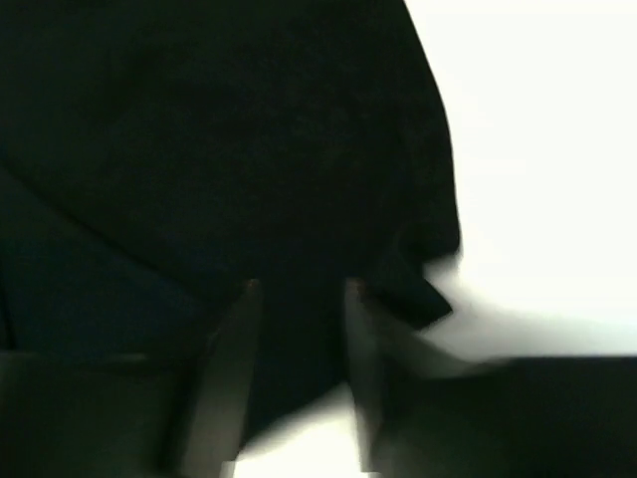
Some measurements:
Query: quick q: the surface at x=532, y=255 under 10 cm from the cam? Answer yes or no.
Result: no
Query: What's the distance to the surface at x=582, y=33 from the camera position (cm)?
Result: 17.9
Query: From where the camera sits, does the surface at x=376, y=247 lie nearer than the surface at x=409, y=331? Answer yes or no.
Result: no
Query: How far off is the surface at x=418, y=145 from the surface at x=376, y=247 (cm)?
Result: 5.9
Query: Please estimate how far the surface at x=402, y=341 lies from the surface at x=396, y=190. Measure in cm.
Result: 13.9
